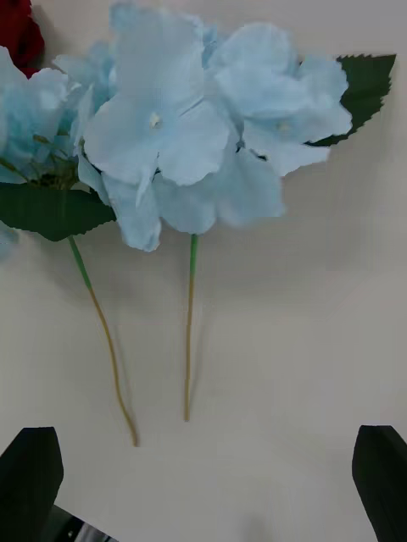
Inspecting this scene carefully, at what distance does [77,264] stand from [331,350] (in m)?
0.22

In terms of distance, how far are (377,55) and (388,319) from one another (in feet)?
0.52

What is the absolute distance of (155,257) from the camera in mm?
264

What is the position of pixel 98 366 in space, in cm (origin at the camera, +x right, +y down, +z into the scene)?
(-9.3, 8.7, 30.8)

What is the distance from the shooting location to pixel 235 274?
243mm

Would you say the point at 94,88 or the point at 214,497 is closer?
the point at 94,88

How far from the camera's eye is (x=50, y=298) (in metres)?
0.31

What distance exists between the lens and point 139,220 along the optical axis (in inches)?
6.03

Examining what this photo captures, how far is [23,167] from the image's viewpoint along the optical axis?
0.715ft

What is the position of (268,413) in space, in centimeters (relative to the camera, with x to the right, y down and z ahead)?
(5.4, 11.0, 25.7)

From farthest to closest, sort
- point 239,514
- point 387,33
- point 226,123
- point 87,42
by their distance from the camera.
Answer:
1. point 239,514
2. point 87,42
3. point 387,33
4. point 226,123

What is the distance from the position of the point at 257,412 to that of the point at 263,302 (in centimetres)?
9.0

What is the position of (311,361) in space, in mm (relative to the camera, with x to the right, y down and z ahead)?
(80, 64, 237)

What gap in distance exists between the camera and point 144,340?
28.4cm

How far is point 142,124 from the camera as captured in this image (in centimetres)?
13.8

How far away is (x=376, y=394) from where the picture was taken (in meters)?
0.23

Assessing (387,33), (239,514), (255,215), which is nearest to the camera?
(255,215)

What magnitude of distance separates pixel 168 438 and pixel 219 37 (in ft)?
1.03

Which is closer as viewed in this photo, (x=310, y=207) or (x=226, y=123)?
(x=226, y=123)

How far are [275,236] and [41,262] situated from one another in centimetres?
21.4

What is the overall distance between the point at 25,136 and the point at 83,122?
0.227ft

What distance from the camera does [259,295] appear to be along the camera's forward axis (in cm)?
24.0

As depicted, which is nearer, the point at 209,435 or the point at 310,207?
the point at 310,207
